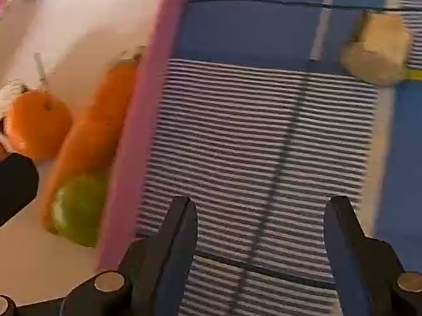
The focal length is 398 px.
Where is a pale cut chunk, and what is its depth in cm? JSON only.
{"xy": [377, 48], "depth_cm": 17.0}
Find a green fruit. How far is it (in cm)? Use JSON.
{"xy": [78, 207], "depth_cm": 14.9}
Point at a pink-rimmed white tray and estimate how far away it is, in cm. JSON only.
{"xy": [165, 37], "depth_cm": 21.8}
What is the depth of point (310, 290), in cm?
13.7
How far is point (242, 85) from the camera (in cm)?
20.7
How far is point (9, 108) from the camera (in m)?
0.185
